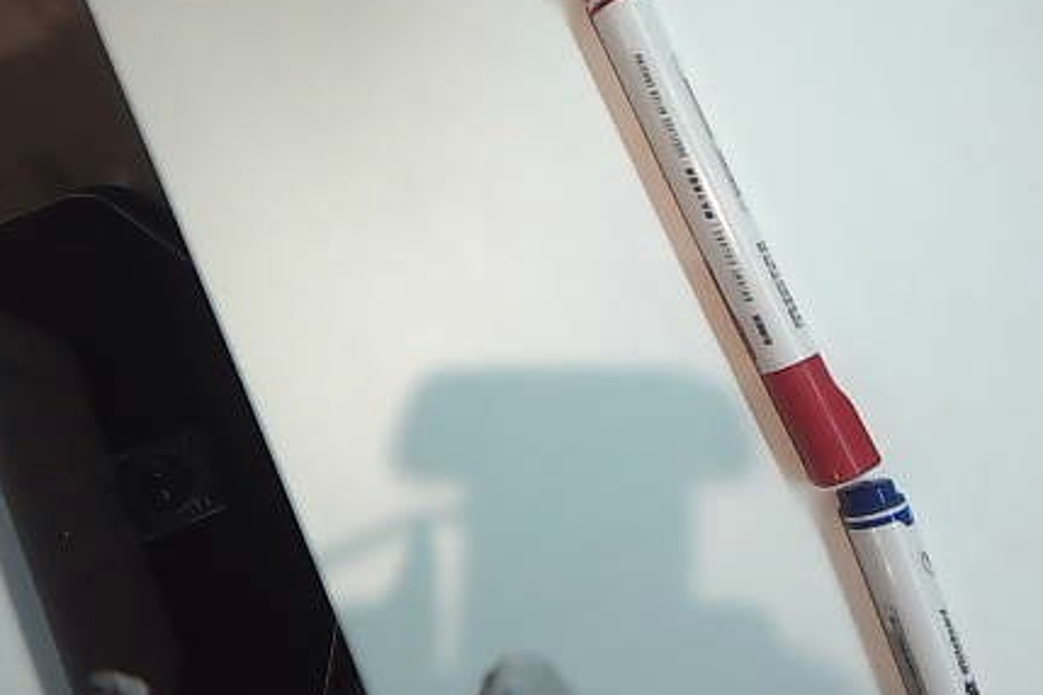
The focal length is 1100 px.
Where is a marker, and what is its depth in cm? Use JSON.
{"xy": [878, 521], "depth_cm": 27.4}
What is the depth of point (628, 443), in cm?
29.0
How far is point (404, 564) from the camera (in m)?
0.288
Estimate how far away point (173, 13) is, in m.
0.308
